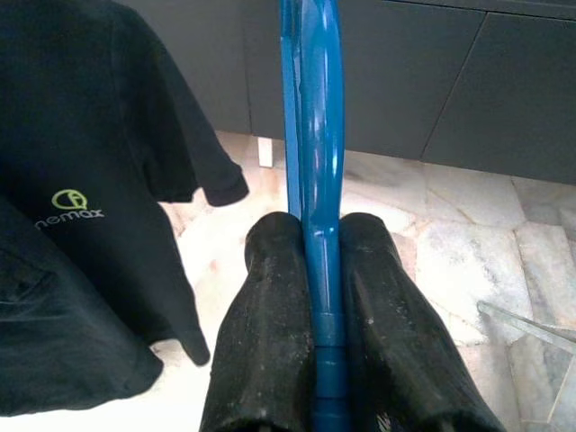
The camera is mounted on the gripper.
The black shirt at 81,206 has a depth from the camera of 31.8 centimetres.
Of pixel 488,68 and pixel 356,376, the one with the larger depth is pixel 488,68.
From where the picture was taken, pixel 549,204 is about 98.1 centimetres away.
From the lens, pixel 290,238 is about 8.3 centimetres away.
